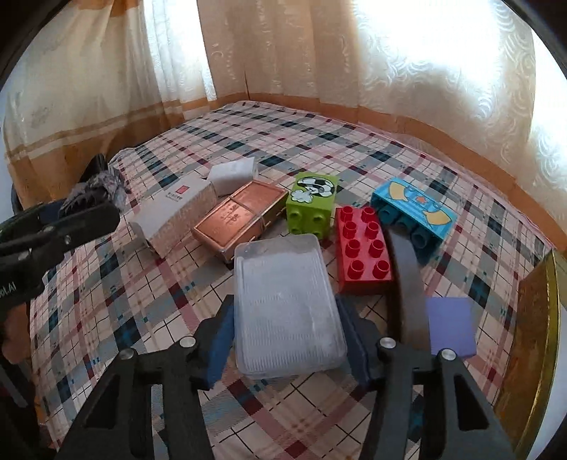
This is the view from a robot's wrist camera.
Less than 10 centimeters between the lens and pixel x=276, y=171? Answer yes or no. no
Would you say the red studded brick at x=363, y=244 or the frosted rectangular plastic box at x=287, y=304 is farther from the camera? red studded brick
Is pixel x=161, y=178 less than 40 centimeters out from the lens? Answer yes or no. yes
Camera-to-pixel x=391, y=285 range? Give it in centimetres. 12.0
